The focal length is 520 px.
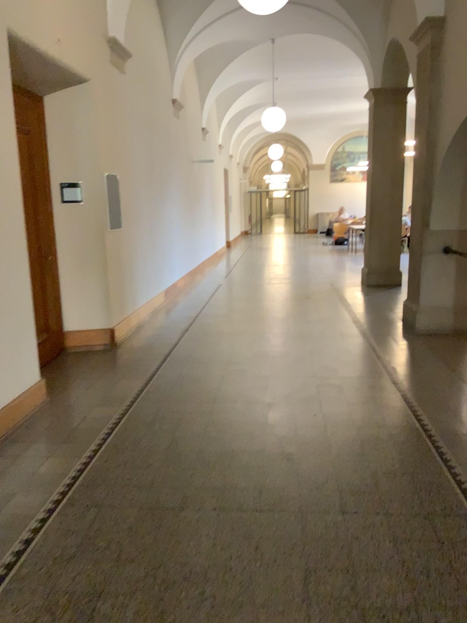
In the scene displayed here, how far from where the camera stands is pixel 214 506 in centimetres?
260

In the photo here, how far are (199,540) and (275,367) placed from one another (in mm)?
2397

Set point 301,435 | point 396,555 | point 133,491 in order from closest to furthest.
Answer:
point 396,555 < point 133,491 < point 301,435

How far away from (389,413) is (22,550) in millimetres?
2484

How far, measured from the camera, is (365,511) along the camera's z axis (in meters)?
2.54

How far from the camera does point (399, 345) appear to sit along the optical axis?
4977 mm

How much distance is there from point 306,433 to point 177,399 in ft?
3.65

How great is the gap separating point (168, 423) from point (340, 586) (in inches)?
71.5

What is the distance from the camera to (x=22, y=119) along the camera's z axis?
470 centimetres

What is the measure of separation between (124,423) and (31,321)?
3.24 ft

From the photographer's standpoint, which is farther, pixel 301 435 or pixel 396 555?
pixel 301 435

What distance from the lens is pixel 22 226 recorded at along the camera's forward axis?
11.9ft

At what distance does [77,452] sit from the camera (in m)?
3.26

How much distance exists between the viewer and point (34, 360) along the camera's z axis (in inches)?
145

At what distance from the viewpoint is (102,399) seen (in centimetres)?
411

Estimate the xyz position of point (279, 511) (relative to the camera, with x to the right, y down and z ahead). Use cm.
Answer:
(23, 101, 255)

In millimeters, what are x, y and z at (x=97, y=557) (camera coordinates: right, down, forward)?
(-581, 1085, 2227)

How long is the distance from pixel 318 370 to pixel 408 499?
77.0 inches

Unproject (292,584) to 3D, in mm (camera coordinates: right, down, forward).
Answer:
(232, 1093, 2029)

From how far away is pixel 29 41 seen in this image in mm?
3861

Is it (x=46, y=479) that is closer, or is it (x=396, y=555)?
(x=396, y=555)

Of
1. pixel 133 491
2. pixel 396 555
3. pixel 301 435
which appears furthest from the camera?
pixel 301 435
